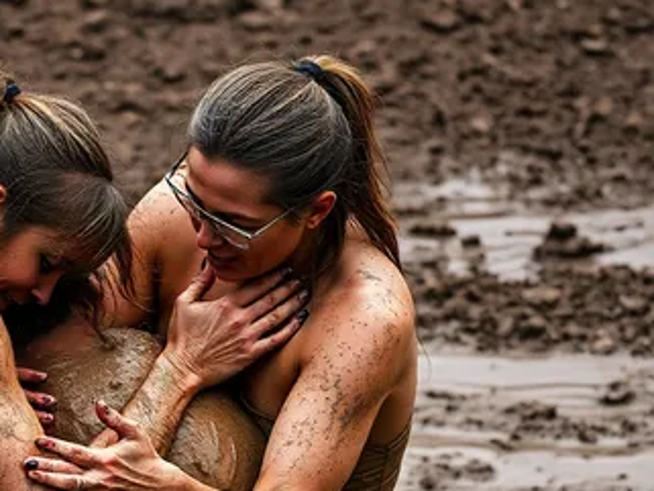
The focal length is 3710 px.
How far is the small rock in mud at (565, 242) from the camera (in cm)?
1511.0
